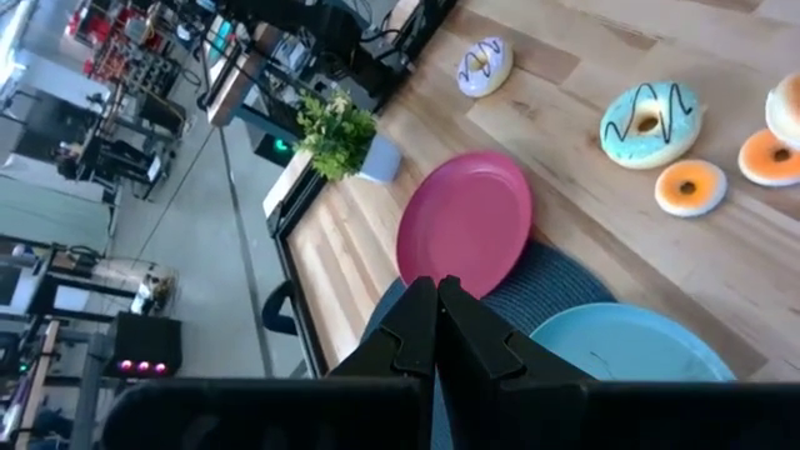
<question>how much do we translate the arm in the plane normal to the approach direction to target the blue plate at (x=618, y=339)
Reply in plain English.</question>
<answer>172 mm to the right and 150 mm down, then it's aligned.</answer>
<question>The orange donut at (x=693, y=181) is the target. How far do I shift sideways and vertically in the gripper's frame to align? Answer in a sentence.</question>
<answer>The sideways and vertical offset from the gripper's axis to the orange donut at (x=693, y=181) is 234 mm to the right and 23 mm down.</answer>
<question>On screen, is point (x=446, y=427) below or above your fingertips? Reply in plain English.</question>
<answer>Point (x=446, y=427) appears below the fingertips in the picture.</answer>
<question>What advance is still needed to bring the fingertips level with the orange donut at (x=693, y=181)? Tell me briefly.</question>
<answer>237 mm.</answer>
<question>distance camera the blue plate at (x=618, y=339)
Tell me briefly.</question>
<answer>About 342 mm.</answer>
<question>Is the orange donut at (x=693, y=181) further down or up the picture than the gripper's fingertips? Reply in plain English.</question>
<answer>In the picture, the orange donut at (x=693, y=181) appears further up.</answer>
